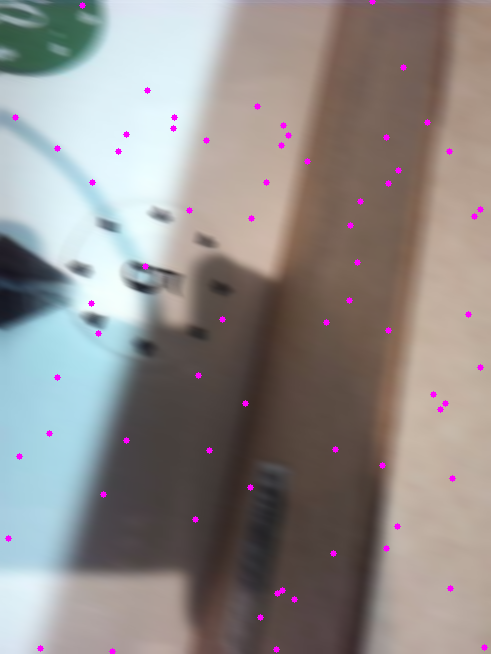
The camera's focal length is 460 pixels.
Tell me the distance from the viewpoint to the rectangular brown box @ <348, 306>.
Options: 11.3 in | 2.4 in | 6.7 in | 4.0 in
2.4 in

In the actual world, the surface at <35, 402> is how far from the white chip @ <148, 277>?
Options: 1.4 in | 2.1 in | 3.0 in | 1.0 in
1.4 in

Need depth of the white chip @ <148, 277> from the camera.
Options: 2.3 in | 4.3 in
4.3 in

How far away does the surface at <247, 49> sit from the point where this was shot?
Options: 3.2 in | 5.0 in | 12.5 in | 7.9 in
5.0 in

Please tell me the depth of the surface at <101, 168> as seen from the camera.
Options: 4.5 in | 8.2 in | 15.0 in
4.5 in

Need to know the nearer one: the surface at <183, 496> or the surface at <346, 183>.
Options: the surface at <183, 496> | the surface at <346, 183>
the surface at <346, 183>

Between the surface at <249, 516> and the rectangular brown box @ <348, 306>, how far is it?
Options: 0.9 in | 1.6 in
1.6 in

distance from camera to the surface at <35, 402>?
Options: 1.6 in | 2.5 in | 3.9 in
3.9 in

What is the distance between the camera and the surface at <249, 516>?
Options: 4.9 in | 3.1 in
3.1 in

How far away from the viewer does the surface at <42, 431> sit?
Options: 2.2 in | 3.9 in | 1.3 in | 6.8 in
3.9 in

